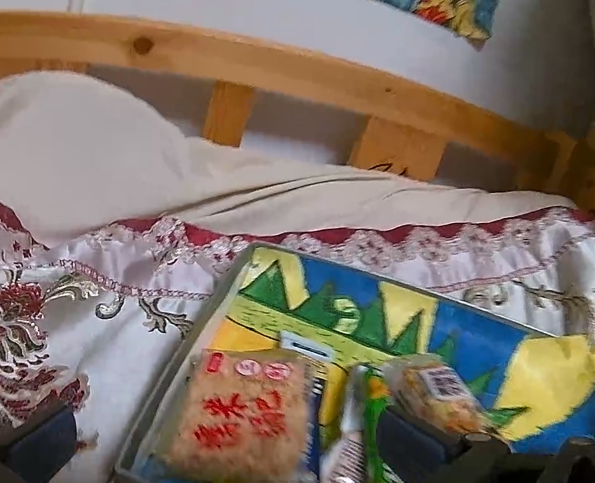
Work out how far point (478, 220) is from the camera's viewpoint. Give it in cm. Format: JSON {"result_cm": 52.8}
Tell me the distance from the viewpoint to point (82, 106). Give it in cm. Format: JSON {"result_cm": 40.9}
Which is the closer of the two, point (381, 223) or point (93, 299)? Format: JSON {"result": "point (93, 299)"}
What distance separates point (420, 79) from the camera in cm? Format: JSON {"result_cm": 60.8}
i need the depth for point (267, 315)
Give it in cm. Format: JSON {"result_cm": 38.3}
